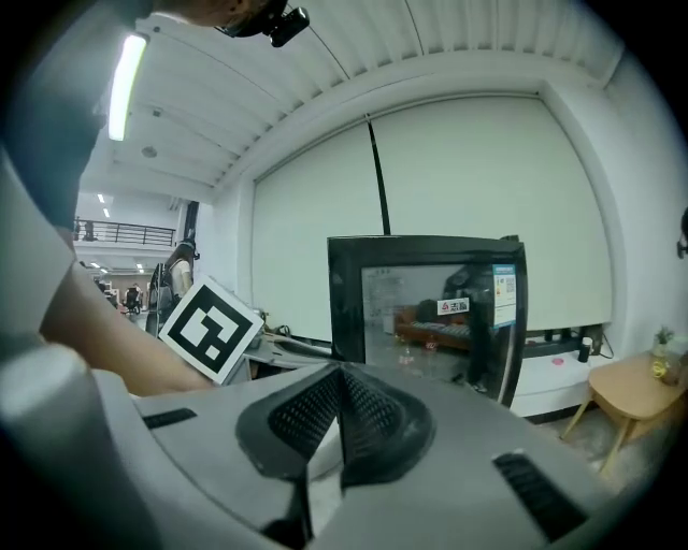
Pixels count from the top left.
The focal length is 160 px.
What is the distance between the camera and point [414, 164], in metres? approximately 1.028 meters
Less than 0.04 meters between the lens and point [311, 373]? no
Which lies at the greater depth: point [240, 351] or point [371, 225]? point [371, 225]
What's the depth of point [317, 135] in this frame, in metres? approximately 1.370 meters
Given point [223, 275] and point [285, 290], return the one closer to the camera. point [285, 290]
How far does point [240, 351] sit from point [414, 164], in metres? approximately 1.443 meters
